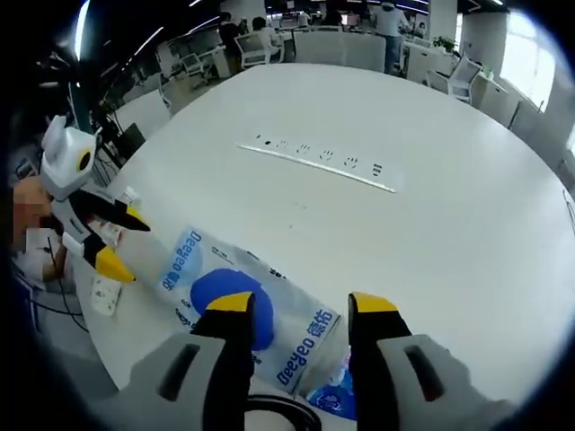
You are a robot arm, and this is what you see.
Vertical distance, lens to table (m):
0.21
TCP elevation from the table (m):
0.07
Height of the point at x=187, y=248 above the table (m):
0.02
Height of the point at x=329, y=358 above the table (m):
0.02
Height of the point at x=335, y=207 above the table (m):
0.00
